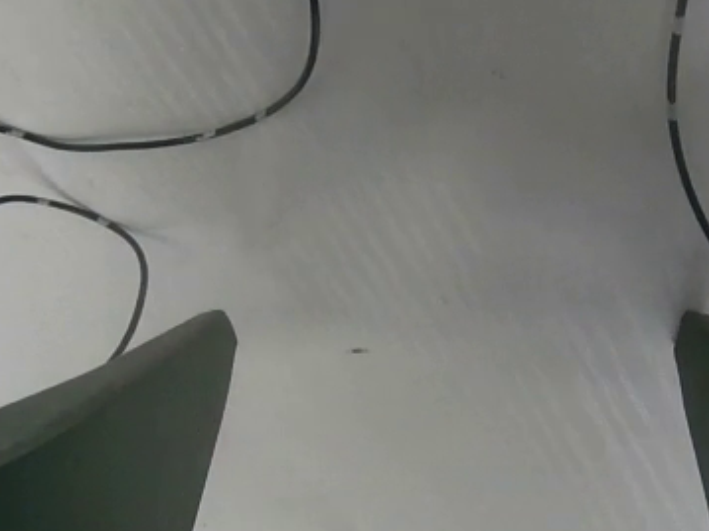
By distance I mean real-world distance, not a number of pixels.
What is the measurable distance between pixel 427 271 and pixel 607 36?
6.0 cm

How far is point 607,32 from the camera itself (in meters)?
0.119

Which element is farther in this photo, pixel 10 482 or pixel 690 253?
pixel 690 253

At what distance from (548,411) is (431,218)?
5.4 cm

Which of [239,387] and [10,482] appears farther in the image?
[239,387]

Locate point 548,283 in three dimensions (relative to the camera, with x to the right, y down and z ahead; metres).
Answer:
(0.039, 0.004, 0.150)

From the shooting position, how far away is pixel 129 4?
14.5cm

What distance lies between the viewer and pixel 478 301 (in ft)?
0.518

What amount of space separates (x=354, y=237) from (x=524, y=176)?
3.9 centimetres

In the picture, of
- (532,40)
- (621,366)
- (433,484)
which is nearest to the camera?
(532,40)

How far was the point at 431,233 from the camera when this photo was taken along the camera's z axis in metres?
0.152

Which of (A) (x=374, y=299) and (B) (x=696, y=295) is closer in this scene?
(B) (x=696, y=295)

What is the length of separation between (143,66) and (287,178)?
1.34 inches

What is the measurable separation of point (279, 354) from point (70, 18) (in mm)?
84

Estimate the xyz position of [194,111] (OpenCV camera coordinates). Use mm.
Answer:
(-30, -30, 154)

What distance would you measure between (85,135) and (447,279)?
8.0 centimetres

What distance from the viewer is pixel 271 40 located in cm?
14.0

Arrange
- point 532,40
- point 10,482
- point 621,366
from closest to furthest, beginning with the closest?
1. point 10,482
2. point 532,40
3. point 621,366

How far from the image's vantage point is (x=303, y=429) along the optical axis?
0.656ft

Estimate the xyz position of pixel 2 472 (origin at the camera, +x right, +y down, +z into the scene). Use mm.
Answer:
(-36, 21, 84)

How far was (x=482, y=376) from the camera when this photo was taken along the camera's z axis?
170 mm

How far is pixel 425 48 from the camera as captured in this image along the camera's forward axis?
131 millimetres

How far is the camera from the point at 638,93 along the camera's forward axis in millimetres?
123
